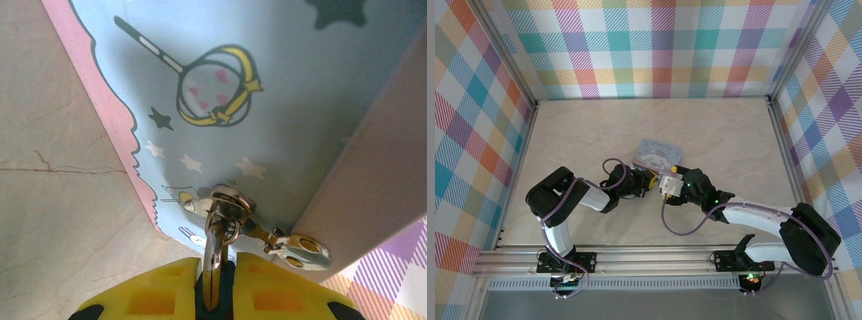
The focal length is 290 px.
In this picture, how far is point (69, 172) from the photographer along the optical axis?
0.079 m

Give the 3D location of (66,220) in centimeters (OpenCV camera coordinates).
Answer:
(-4.4, 1.8, 8.6)

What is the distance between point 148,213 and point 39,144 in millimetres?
77

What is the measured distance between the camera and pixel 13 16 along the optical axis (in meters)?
0.051

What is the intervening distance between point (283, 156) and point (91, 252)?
0.276 feet

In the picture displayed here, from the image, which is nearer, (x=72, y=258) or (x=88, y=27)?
(x=88, y=27)

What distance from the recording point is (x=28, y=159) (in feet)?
0.215

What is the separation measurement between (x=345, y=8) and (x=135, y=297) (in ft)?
0.228

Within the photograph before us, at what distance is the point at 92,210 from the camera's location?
0.097m

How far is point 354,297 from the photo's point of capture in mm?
619

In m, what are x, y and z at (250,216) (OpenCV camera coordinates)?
(0.010, 0.015, 0.080)

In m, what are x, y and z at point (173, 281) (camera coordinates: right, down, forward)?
(-0.010, 0.030, 0.073)

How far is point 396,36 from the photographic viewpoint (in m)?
0.033

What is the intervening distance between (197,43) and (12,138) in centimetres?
4.4

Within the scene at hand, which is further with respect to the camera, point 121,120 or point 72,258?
point 72,258

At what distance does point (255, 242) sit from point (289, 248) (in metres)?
0.014

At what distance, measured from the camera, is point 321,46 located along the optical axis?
3.8cm

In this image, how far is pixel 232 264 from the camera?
0.079 m

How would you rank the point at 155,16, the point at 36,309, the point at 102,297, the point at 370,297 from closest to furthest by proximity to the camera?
the point at 155,16 → the point at 102,297 → the point at 36,309 → the point at 370,297

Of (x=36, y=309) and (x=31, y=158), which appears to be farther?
(x=36, y=309)

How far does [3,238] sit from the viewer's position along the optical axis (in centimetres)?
6.8

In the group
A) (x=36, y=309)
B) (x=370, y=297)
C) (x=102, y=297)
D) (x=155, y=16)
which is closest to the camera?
(x=155, y=16)
